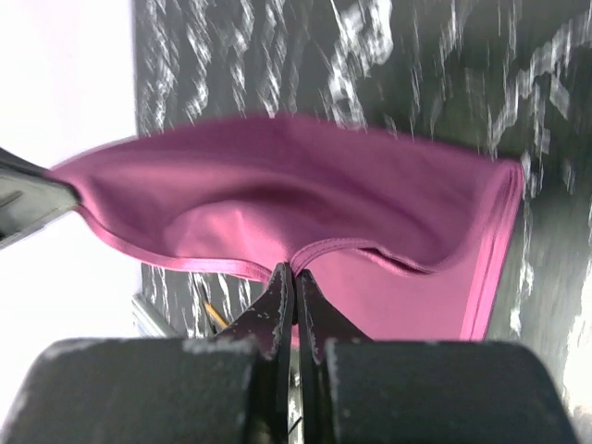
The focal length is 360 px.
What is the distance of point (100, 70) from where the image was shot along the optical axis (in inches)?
25.96

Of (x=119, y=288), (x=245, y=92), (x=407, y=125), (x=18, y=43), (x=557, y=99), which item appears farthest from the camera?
(x=119, y=288)

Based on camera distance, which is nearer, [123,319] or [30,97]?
[30,97]

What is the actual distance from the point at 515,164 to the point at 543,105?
0.123ft

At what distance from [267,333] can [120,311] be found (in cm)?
90.8

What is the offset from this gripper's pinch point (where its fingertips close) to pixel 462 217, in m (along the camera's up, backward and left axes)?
(0.025, -0.103, -0.116)

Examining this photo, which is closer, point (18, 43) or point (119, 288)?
point (18, 43)

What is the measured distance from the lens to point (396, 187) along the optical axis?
27.2cm

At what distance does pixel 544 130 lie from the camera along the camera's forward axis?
221 millimetres

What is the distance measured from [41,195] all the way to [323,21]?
0.888 ft

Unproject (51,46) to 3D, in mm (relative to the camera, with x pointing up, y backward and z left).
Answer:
(302, -603, 418)

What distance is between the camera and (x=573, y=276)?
22.2 cm

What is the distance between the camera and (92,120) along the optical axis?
679 millimetres

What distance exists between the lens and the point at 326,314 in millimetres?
93

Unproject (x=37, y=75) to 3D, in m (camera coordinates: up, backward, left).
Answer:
(0.254, -0.603, 0.442)

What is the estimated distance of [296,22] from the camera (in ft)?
1.161

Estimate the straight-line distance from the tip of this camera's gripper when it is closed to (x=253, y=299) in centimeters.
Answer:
35.0

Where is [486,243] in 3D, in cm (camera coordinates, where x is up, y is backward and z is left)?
(-1.2, -25.3, -13.1)

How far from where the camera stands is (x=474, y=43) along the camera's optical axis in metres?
0.242

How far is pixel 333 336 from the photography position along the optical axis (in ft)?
0.259

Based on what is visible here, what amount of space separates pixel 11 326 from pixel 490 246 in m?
0.862

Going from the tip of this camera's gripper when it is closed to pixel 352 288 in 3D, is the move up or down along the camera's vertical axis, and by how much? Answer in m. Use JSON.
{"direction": "down", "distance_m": 0.041}

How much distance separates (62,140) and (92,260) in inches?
10.16

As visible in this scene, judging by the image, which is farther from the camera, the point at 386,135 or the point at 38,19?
the point at 38,19

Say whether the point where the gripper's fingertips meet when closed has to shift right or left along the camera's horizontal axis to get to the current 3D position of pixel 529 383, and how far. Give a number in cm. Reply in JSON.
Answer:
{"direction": "right", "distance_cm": 2.2}

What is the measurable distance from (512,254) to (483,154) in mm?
71

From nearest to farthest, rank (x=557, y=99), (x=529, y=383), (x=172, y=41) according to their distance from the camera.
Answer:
1. (x=529, y=383)
2. (x=557, y=99)
3. (x=172, y=41)
